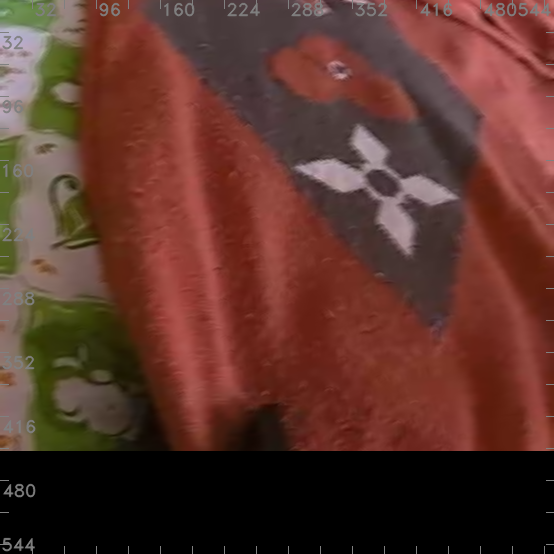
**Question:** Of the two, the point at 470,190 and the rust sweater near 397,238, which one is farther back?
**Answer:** point at 470,190

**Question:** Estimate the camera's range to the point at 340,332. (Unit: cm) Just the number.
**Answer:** 13.8

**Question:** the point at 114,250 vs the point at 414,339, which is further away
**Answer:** point at 414,339

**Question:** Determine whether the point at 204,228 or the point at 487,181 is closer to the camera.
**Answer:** point at 204,228

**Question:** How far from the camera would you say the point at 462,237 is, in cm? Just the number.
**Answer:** 18.7

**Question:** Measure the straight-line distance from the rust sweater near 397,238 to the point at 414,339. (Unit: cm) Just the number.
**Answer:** 3.7

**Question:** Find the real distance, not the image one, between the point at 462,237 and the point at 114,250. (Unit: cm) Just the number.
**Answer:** 12.5

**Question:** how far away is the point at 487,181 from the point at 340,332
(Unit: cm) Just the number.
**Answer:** 11.6

